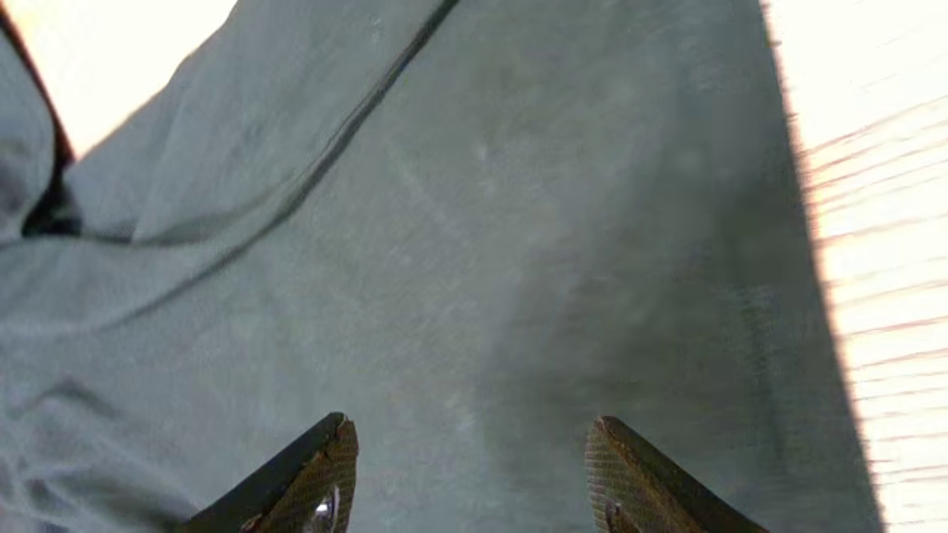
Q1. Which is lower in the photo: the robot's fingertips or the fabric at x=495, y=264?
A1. The robot's fingertips.

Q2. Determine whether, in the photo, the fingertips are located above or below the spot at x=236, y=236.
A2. Below.

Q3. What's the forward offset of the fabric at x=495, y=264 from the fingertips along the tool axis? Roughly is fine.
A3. 8 centimeters.

